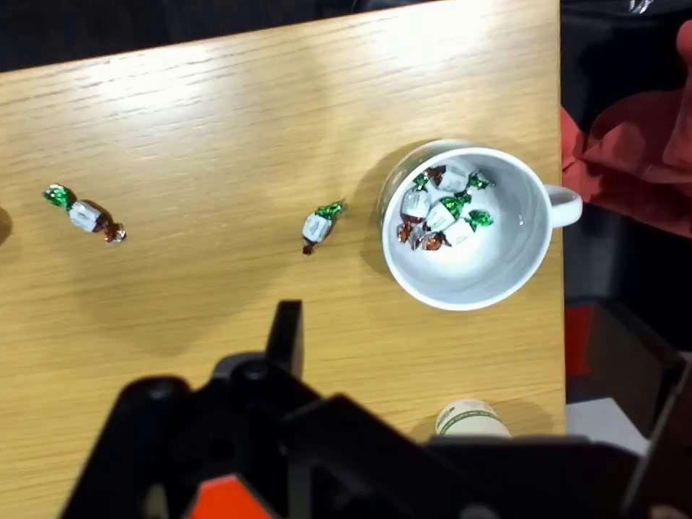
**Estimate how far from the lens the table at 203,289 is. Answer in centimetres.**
That's 46.1 centimetres.

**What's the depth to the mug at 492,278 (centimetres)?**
It's 42.6 centimetres away.

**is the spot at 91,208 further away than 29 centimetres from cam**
Yes

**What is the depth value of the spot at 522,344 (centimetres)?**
Estimated at 50.5 centimetres.

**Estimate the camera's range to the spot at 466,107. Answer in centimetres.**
About 42.1 centimetres from the camera.

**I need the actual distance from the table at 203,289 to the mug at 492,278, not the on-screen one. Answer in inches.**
Roughly 9.6 inches in a straight line.

